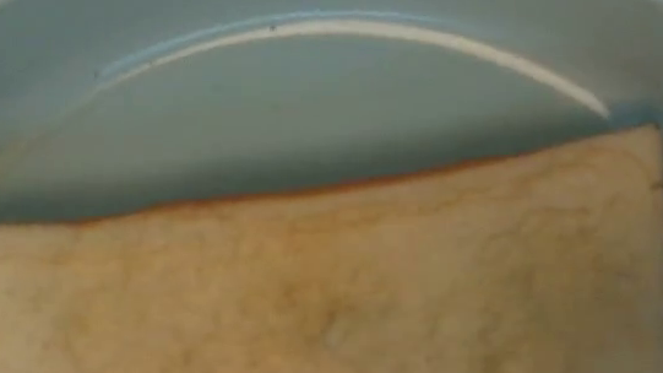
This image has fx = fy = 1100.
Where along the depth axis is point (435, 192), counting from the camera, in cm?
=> 16.6 centimeters
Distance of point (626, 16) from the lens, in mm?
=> 173 millimeters
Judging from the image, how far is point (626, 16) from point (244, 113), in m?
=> 0.063 meters
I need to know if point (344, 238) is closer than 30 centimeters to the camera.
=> yes
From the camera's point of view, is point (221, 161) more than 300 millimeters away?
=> no
